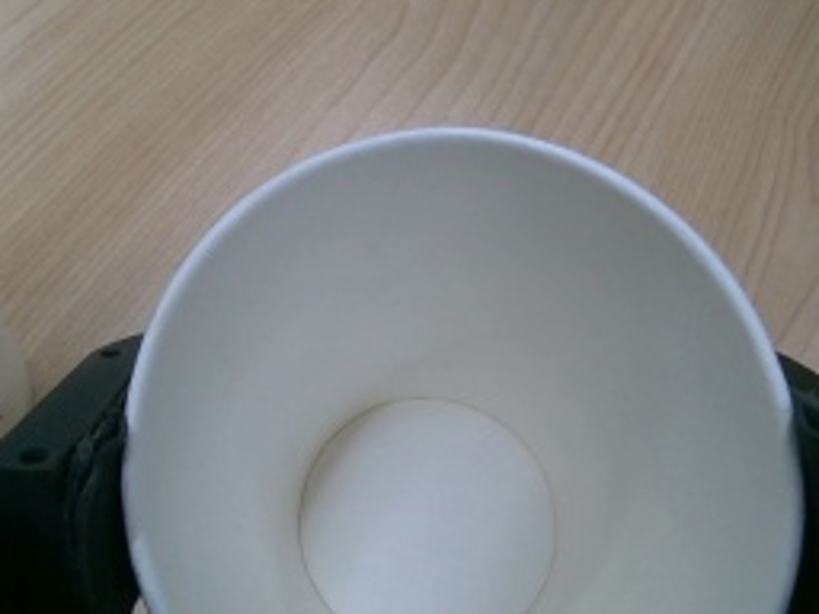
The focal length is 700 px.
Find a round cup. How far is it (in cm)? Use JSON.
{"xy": [465, 481], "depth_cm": 13.6}
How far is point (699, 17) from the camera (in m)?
0.21
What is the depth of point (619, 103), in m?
0.20
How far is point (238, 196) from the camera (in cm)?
17.7
